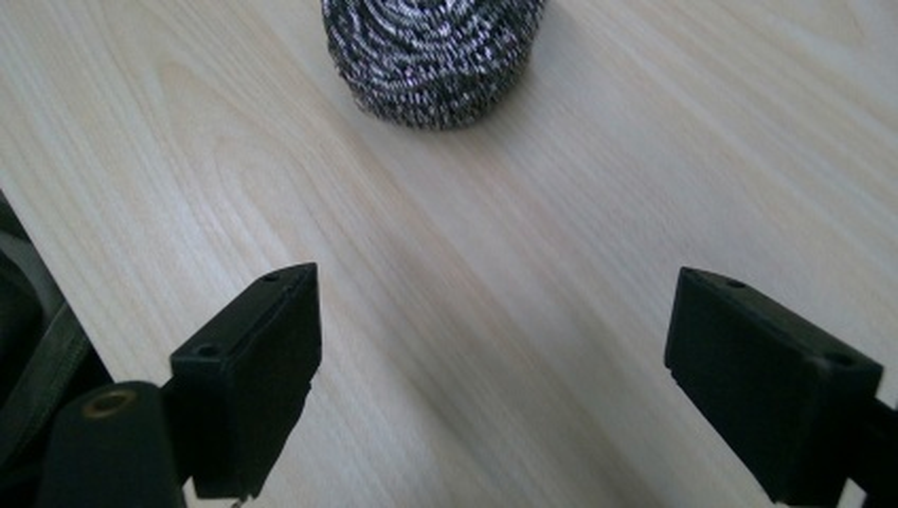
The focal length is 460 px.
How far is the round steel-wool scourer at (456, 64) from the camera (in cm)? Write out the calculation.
Physical size: about 4.8 cm
Endpoints: (337, 64), (524, 64)
Size in pixels = 524 - 337 = 187 px
Distance = focal length * physical size / size in pixels = 460 * 4.8 / 187 = 11.8 cm
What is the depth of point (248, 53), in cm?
15.4
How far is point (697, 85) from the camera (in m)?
0.136
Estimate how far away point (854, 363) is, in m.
0.061
